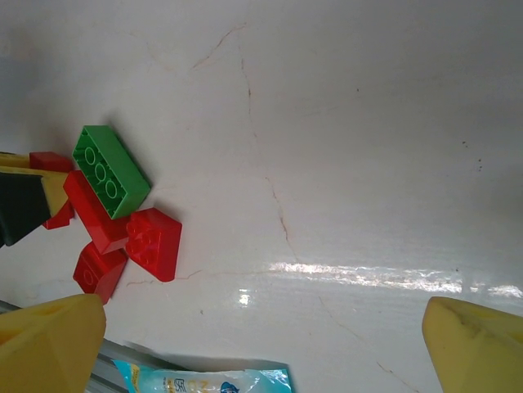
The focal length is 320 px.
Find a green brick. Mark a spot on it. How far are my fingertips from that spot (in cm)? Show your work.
Where the fingertips would meet: at (264, 311), depth: about 9.4 cm
Green brick: at (113, 175), depth: about 22.9 cm
Ahead = object depth - fingertip depth = 22.9 - 9.4 = 13.5 cm
Right of the fingertips: about -10.6 cm
Down from the fingertips: about -4.9 cm
Straight-line distance = sqrt(ahead^2 + right^2 + down^2) = sqrt(13.5^2 + (-10.6)^2 + (-4.9)^2) = 17.8 cm
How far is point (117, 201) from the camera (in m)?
0.230
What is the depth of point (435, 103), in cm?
12.8
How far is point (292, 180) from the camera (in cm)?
17.0
